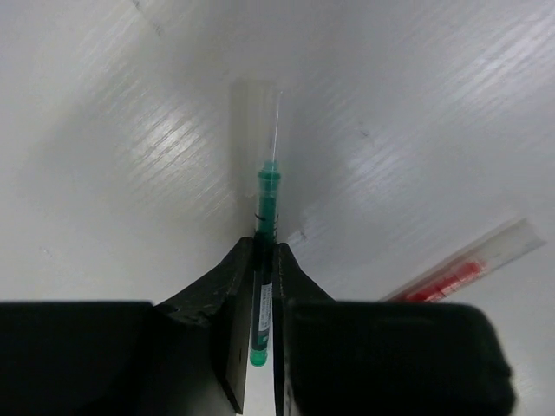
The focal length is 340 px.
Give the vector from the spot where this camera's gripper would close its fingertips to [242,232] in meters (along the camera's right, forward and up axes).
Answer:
(-0.010, 0.003, 0.007)

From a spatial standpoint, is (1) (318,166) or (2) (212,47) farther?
(1) (318,166)

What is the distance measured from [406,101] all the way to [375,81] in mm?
15

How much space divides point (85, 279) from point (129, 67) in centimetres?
10.2

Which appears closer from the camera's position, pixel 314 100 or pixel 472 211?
pixel 314 100

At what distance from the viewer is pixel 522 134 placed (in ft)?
0.443

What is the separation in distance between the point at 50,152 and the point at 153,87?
5.0 centimetres

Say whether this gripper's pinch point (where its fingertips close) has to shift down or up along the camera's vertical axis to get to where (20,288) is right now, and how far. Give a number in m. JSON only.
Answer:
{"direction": "down", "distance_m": 0.021}

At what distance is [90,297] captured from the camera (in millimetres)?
167

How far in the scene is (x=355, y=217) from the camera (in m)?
0.151

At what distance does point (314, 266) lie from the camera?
0.163 m

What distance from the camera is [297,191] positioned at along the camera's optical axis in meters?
0.143

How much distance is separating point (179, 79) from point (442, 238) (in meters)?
0.132

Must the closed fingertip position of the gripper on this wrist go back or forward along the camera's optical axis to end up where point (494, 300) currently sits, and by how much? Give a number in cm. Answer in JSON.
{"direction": "forward", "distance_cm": 2.9}

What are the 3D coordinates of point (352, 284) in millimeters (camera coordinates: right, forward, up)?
(37, 169, -37)

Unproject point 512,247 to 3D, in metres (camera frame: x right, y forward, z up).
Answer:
(0.113, 0.162, -0.017)

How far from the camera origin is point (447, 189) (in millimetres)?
146

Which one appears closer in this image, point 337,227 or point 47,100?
point 47,100

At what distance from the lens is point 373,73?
12.2cm

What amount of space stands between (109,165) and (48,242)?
0.050 m

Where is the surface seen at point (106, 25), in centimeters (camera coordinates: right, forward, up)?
(-5.7, 11.2, 6.2)

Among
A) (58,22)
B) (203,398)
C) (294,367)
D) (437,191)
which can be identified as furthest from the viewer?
(437,191)

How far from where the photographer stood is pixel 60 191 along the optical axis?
14.0cm

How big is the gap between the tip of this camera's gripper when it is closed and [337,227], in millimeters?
34

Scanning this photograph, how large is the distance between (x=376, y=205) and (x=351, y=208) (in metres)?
0.011

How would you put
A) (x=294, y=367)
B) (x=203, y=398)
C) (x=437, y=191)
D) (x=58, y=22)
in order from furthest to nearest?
(x=437, y=191), (x=58, y=22), (x=203, y=398), (x=294, y=367)

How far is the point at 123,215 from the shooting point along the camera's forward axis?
0.146m
